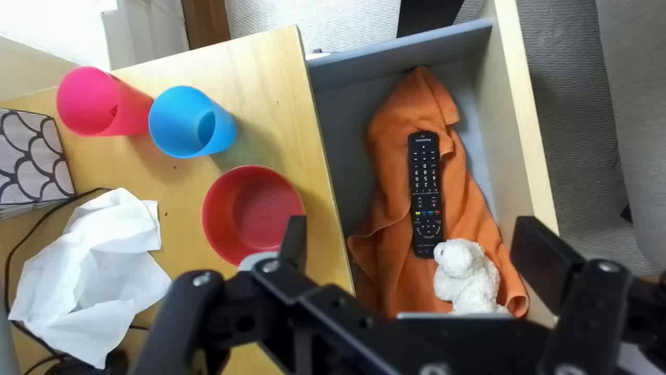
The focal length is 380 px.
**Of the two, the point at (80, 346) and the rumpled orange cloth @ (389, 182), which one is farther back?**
The rumpled orange cloth @ (389, 182) sits farther back.

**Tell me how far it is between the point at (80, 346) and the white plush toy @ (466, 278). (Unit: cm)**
My estimate is 52.7cm.

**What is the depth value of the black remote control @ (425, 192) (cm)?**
It's about 64.5cm away.

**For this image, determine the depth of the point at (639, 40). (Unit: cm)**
Roughly 73.9cm.

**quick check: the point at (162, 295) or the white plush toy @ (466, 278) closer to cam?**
I'd say the point at (162, 295).

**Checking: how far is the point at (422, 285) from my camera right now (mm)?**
The depth is 647mm.

